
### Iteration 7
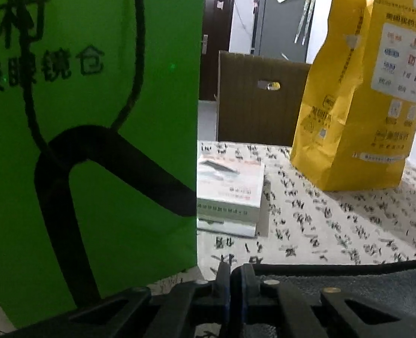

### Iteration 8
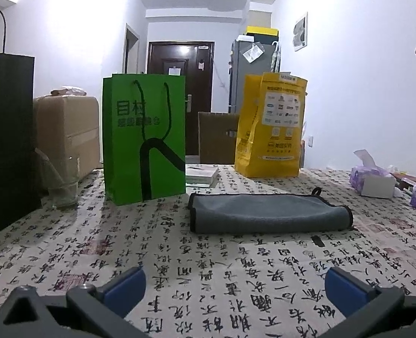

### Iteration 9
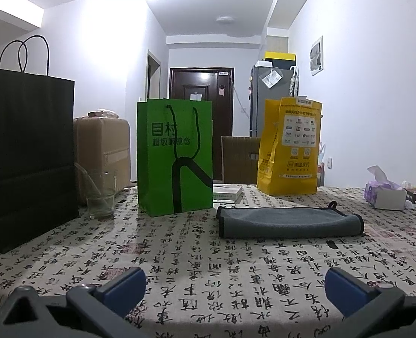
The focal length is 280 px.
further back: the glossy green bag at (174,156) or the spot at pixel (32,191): glossy green bag at (174,156)
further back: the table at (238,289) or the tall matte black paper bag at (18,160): tall matte black paper bag
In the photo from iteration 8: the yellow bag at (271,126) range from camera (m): 0.769
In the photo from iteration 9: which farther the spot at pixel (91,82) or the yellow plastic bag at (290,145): spot at pixel (91,82)
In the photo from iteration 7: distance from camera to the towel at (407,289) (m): 0.192
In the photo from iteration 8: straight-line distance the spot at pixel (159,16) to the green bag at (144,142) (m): 4.808
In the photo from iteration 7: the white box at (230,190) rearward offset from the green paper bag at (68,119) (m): 0.177
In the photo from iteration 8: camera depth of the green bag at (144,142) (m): 0.580
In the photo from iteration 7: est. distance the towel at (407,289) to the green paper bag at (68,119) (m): 0.296
